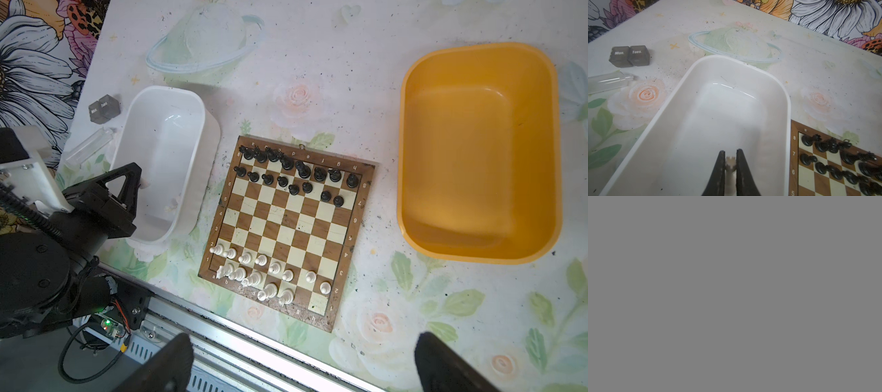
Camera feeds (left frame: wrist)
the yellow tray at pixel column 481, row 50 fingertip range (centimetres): 37.3
